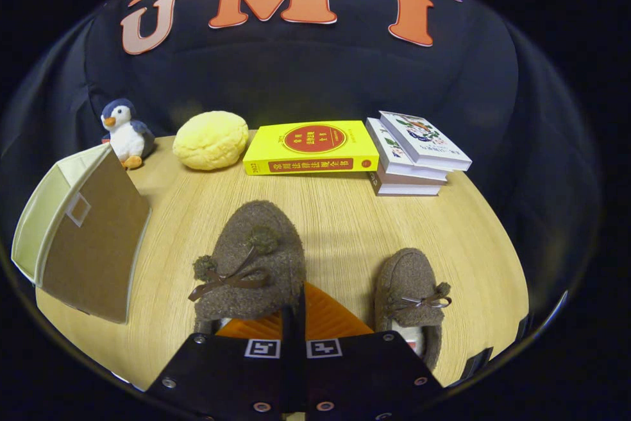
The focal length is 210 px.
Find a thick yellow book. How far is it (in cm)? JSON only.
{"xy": [310, 146], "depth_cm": 41.0}
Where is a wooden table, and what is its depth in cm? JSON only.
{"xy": [340, 215], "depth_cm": 34.6}
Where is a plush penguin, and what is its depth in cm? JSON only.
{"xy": [126, 134], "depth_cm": 39.1}
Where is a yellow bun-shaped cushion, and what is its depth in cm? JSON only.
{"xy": [211, 140], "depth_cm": 36.9}
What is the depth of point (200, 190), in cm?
38.4
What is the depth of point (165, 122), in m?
0.660
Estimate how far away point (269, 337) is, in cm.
7.7
